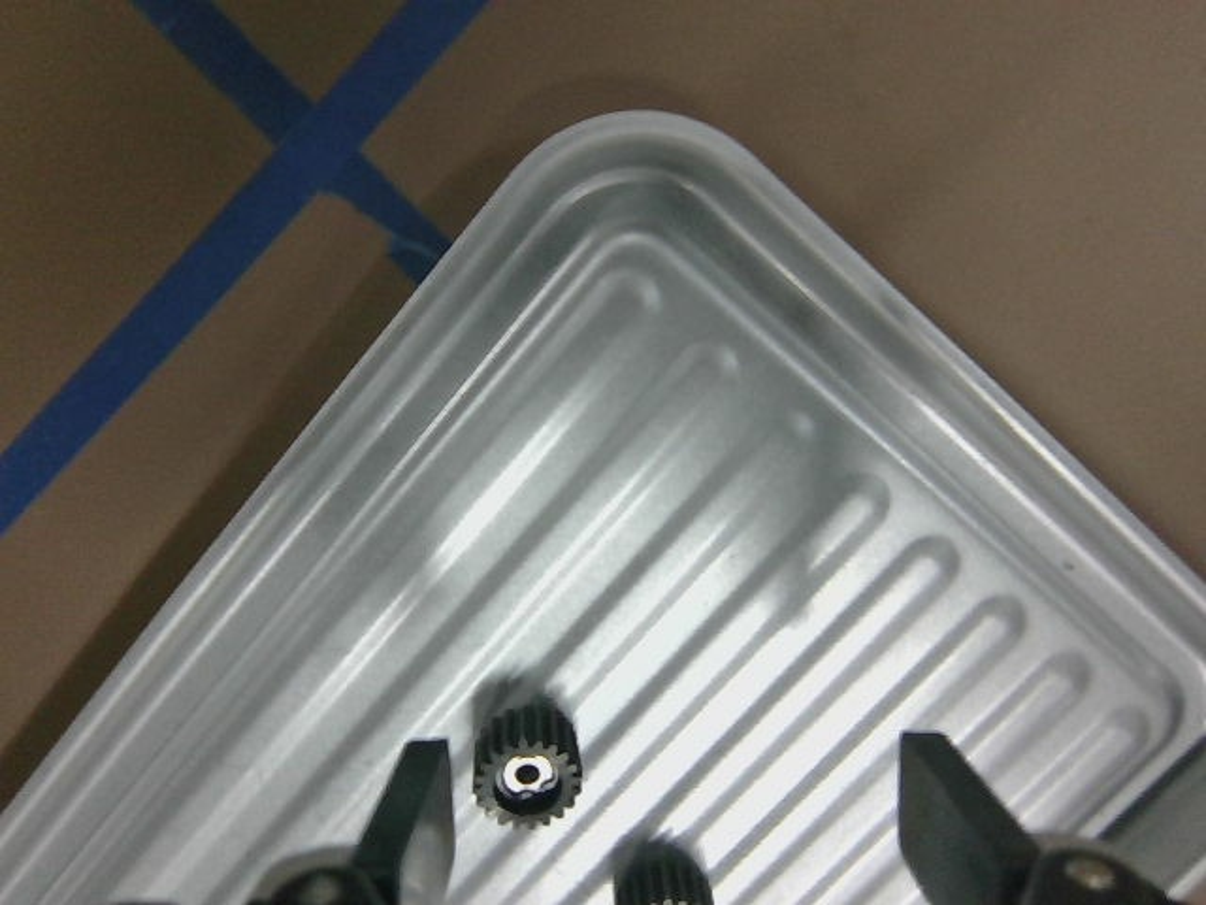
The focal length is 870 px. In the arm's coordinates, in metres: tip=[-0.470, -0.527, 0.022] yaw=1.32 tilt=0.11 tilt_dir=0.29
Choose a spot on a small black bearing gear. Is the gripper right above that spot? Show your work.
Small black bearing gear: pixel (524, 758)
Spot straight below the gripper: (659, 716)
Error right in the picture ≈ -0.028 m
Error up in the picture ≈ -0.004 m
Picture right, in the arm's axes = (cos(yaw), sin(yaw)) = (cos(1.32), sin(1.32)) = (0.248, 0.969)
Picture up, in the arm's axes = (-sin(yaw), cos(yaw)) = (-0.969, 0.248)
Move = error right × picture right + error up × picture up = -0.028 × (0.248, 0.969) + (-0.004) × (-0.969, 0.248) = (-0.003, -0.028) m
Goal = tip + move = (-0.470, -0.527) + (-0.003, -0.028) = (-0.473, -0.555) m
Length of the move = √((-0.003)² + (-0.028)²) = 0.028 m
Lined up (within 0.02 m)? 0.028 ≥ 0.02, so no
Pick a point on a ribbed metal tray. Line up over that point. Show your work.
Ribbed metal tray: pixel (660, 470)
Spot straight below the gripper: (659, 716)
Error right in the picture ≈ 0.000 m
Error up in the picture ≈ 0.053 m
Picture right, in the arm's axes = (cos(yaw), sin(yaw)) = (cos(1.32), sin(1.32)) = (0.248, 0.969)
Picture up, in the arm's axes = (-sin(yaw), cos(yaw)) = (-0.969, 0.248)
Move = error right × picture right + error up × picture up = 0.000 × (0.248, 0.969) + 0.053 × (-0.969, 0.248) = (-0.051, 0.013) m
Goal = tip + move = (-0.470, -0.527) + (-0.051, 0.013) = (-0.521, -0.514) m
Length of the move = √((-0.051)² + 0.013²) = 0.053 m
Lined up already (within 0.02 m)? 0.053 ≥ 0.02, so no
